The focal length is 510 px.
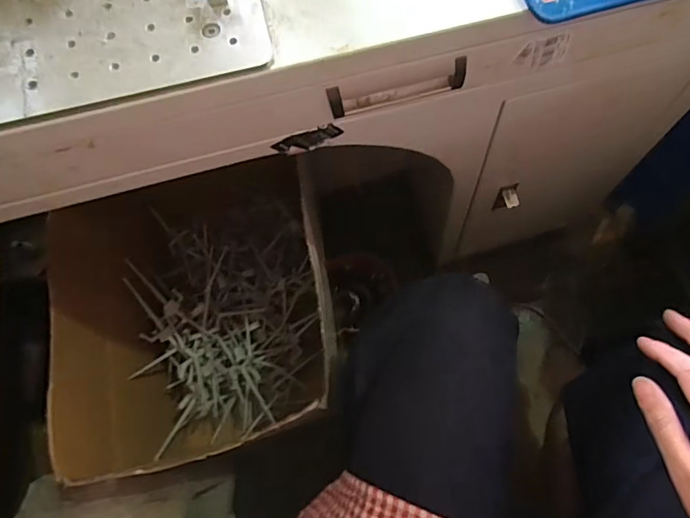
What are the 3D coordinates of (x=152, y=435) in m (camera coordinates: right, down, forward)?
(-0.254, 0.237, 0.786)

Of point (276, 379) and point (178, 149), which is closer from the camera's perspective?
point (178, 149)

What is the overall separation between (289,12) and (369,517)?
388 millimetres

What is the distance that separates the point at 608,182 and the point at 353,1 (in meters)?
0.594

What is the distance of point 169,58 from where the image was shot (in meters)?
0.342

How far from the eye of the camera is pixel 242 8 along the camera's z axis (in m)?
0.347

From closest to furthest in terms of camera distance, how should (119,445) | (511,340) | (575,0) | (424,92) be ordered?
1. (575,0)
2. (424,92)
3. (511,340)
4. (119,445)

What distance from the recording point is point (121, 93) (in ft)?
1.107

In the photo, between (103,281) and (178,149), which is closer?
(178,149)

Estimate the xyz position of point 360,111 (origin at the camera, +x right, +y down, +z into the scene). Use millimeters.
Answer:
(16, -123, 414)

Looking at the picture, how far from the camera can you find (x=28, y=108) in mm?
342

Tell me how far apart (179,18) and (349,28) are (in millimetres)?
112

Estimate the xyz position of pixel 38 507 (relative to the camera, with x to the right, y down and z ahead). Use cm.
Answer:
(-34.1, 27.8, 68.3)

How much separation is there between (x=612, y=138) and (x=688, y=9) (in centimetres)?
28.4

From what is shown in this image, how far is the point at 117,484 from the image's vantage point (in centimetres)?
69.1

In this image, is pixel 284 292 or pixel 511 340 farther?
pixel 284 292

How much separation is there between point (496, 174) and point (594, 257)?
461 mm

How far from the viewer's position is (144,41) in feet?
1.141

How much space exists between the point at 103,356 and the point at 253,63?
1.637ft

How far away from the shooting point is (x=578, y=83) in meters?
0.458

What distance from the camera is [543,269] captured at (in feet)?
3.306

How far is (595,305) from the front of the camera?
95.9 centimetres

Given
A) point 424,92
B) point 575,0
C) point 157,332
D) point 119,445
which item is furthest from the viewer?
point 157,332
